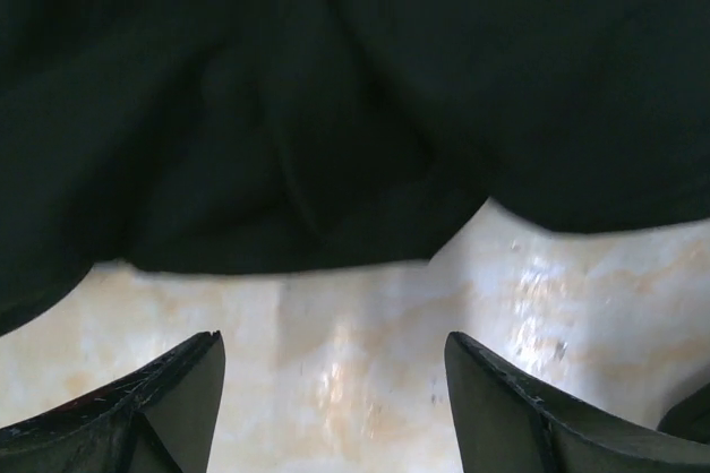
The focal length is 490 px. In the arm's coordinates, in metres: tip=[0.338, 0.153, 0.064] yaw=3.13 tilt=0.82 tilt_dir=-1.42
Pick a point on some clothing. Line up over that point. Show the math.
Clothing: at (181, 136)
Spot straight below the gripper: (352, 319)
Gap right in the picture ≈ -0.067 m
Gap up in the picture ≈ 0.072 m
Picture right, in the arm's axes = (cos(yaw), sin(yaw)) = (cos(3.13), sin(3.13)) = (-1.000, 0.012)
Picture up, in the arm's axes = (-sin(yaw), cos(yaw)) = (-0.012, -1.000)
Move = gap right · picture right + gap up · picture up = -0.067 · (-1.000, 0.012) + 0.072 · (-0.012, -1.000) = (0.066, -0.073) m
New position = tip + move = (0.338, 0.153) + (0.066, -0.073) = (0.404, 0.080) m
Distance to move = √(0.066² + (-0.073)²) = 0.098 m
Lined up before moving (within 0.02 m)? 0.098 ≥ 0.02, so no
